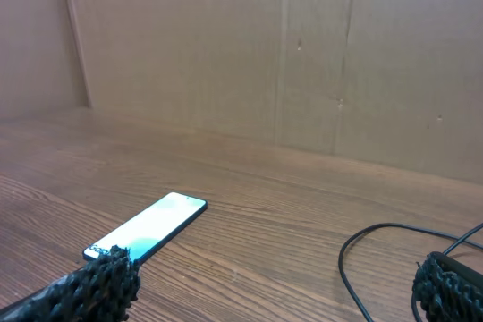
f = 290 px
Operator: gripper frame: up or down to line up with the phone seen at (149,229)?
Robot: You'd move down.
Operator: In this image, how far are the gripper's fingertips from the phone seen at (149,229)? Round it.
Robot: The phone seen at (149,229) is 35cm away.
